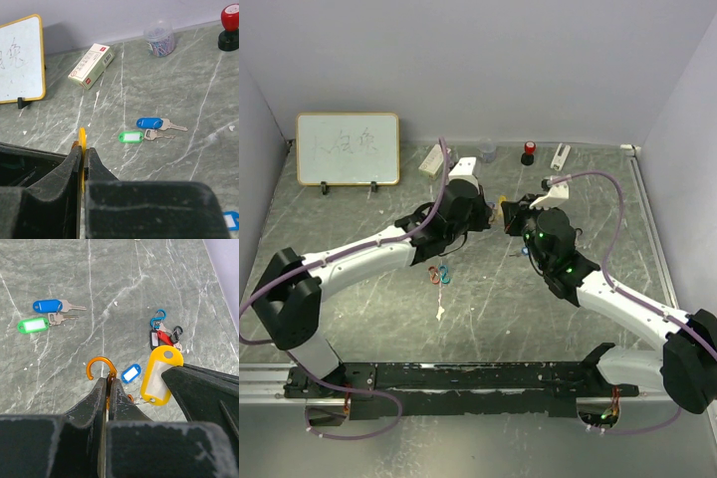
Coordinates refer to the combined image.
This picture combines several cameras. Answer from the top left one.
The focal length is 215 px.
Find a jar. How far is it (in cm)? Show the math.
Pixel: (159, 38)
Endpoints: (154, 23), (166, 55)
Apparent span = sqrt((166 - 154)^2 + (55 - 23)^2) = 34 px
Real span: about 7.2 cm
Depth = focal length * real span / apparent span = 215 * 7.2 / 34 = 45.5 cm
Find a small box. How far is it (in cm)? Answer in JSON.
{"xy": [90, 65], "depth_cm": 50.2}
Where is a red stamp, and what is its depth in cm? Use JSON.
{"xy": [232, 20], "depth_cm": 36.1}
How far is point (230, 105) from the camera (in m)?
0.353
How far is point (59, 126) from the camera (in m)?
0.496
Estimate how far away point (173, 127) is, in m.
0.375
